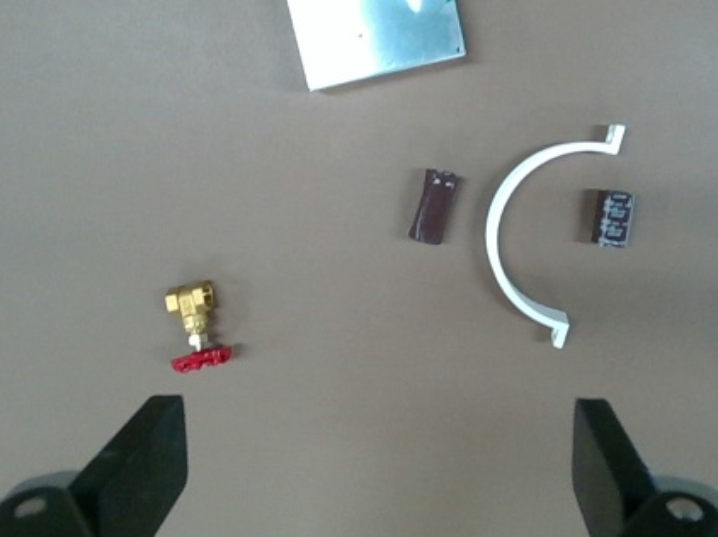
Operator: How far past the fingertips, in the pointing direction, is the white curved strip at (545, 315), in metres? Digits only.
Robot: 0.402
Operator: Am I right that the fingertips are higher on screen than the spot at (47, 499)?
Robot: yes
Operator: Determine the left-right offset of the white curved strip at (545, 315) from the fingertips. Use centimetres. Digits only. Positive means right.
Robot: 11.8
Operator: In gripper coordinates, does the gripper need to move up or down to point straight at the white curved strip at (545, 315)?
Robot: down
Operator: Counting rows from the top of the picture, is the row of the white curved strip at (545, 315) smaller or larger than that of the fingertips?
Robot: smaller
